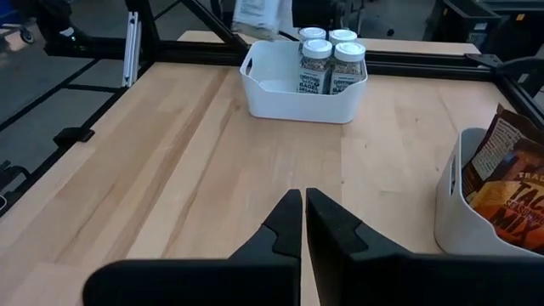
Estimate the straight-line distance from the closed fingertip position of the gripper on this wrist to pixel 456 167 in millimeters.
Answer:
248

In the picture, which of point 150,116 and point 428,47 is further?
point 428,47

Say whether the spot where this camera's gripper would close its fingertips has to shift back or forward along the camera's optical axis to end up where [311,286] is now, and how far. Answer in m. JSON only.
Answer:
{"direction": "forward", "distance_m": 0.164}

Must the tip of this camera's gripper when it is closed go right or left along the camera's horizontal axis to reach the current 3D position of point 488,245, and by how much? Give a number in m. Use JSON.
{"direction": "right", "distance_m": 0.187}

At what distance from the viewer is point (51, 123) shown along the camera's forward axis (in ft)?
5.943

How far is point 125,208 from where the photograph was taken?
1.130ft

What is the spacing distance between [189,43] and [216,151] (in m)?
0.361

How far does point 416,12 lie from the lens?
302.6cm

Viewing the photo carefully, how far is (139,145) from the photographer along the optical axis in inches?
16.84

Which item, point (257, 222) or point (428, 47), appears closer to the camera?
point (257, 222)

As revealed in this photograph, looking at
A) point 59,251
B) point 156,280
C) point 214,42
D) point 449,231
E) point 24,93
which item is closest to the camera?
point 156,280

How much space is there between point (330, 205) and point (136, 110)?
498mm

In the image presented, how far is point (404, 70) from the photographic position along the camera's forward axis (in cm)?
55.9

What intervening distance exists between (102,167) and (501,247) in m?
0.485

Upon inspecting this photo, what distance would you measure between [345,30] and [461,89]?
0.881 ft

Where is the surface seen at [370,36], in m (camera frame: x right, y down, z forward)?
(0.913, -1.120, 2.583)

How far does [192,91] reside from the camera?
0.539m

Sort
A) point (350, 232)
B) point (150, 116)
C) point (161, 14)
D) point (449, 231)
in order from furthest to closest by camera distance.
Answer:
point (161, 14)
point (150, 116)
point (449, 231)
point (350, 232)

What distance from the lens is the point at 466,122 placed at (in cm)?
45.3

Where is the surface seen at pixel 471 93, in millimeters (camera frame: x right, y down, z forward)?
(374, -115, 515)

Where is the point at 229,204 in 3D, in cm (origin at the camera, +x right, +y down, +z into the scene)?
(-5.6, 6.3, 34.6)

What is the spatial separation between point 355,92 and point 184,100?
12.19 inches

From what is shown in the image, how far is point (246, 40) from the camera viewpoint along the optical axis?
0.697 m

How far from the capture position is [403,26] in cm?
273.4

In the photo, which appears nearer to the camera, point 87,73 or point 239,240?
point 239,240

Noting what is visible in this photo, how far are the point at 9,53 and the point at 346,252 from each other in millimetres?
3752

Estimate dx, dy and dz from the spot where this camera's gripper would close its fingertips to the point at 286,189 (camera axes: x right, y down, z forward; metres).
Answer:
(0.006, 0.027, 0.253)
